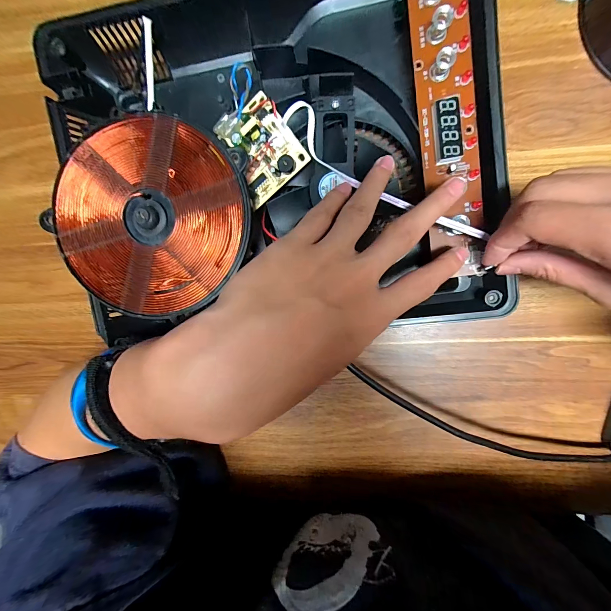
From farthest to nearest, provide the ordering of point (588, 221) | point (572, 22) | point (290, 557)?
1. point (572, 22)
2. point (290, 557)
3. point (588, 221)

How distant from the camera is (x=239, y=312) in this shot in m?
0.13

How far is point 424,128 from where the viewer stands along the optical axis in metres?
0.22

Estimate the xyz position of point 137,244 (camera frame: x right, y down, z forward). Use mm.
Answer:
(-134, -49, 239)

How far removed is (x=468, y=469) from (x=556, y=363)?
13.0cm

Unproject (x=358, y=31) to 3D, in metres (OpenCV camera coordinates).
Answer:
(0.042, -0.216, 0.235)

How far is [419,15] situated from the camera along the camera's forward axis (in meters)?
0.21

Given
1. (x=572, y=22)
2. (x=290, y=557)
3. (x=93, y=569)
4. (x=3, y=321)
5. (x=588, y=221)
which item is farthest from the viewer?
(x=3, y=321)

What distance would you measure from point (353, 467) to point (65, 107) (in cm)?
41.7

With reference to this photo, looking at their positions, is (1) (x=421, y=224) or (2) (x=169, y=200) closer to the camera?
(1) (x=421, y=224)

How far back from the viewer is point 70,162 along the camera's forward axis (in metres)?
0.23

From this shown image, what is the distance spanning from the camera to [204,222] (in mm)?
235

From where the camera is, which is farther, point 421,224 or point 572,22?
point 572,22

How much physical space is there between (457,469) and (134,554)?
28.0cm

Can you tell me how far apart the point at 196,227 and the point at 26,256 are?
20.5cm

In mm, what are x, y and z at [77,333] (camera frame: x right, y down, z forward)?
(-244, 30, 319)

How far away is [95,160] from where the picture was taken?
0.23 meters

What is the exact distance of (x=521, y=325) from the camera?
27.4cm

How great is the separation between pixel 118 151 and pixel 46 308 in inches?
7.38

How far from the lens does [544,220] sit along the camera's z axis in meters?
0.16

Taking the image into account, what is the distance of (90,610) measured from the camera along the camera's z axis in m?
0.16

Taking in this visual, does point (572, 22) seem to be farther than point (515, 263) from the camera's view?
Yes

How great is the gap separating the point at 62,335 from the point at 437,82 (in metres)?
0.42
